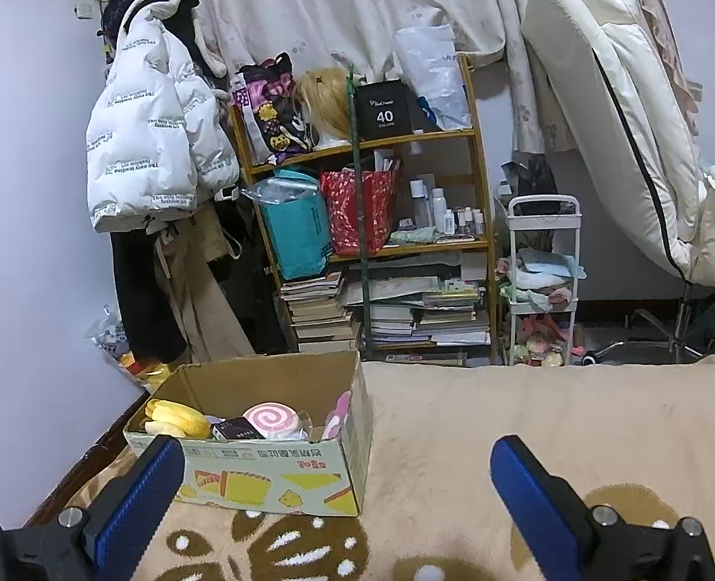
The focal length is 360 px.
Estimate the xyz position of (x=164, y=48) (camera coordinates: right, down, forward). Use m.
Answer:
(-0.542, -0.733, 0.782)

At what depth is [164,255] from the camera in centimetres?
100.1

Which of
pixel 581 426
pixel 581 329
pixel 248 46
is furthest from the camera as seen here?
pixel 581 329

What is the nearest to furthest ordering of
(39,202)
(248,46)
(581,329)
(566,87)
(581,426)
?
(581,426)
(566,87)
(39,202)
(248,46)
(581,329)

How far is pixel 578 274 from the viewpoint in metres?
0.879

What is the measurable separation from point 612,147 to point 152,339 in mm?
1362

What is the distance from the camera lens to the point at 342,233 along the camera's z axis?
3.553 feet

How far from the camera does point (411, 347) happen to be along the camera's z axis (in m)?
1.176

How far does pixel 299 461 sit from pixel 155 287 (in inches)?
36.77

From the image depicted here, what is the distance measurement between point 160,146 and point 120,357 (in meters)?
0.711

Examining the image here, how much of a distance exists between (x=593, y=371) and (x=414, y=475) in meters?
0.311

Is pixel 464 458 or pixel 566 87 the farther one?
pixel 566 87

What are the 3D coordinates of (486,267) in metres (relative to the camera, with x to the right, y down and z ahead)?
(0.408, -0.079, 1.109)

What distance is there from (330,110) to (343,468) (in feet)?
3.197

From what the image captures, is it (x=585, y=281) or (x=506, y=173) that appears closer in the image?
(x=506, y=173)

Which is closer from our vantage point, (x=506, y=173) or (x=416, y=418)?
(x=416, y=418)

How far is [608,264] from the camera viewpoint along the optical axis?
1173 mm

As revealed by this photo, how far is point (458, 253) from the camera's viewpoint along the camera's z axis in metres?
1.104

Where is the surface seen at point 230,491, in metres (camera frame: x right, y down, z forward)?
(-0.127, 0.200, 0.311)

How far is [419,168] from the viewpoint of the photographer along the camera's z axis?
1216 mm

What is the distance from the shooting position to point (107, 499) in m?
0.060

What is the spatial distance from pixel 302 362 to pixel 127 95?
85.6cm

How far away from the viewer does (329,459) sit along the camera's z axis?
274 mm
